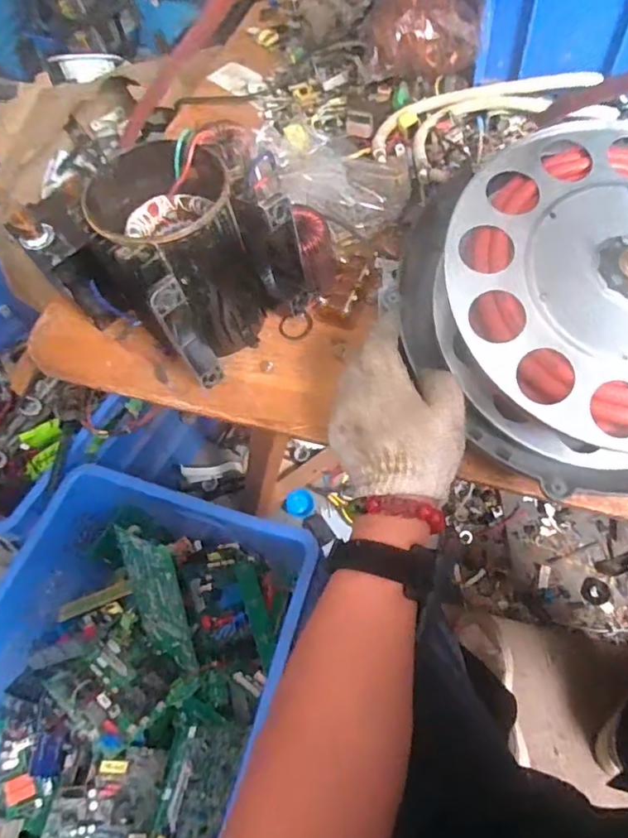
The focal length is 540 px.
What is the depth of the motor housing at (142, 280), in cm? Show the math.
Endpoints: (52, 192), (220, 381)
Actual size ≈ 19.8 cm
Size in the image = √((220 - 52)² + (381 - 192)²) = 253 px
Depth = focal length × actual size / size in the image = 540 × 19.8 / 253 = 42.3 cm
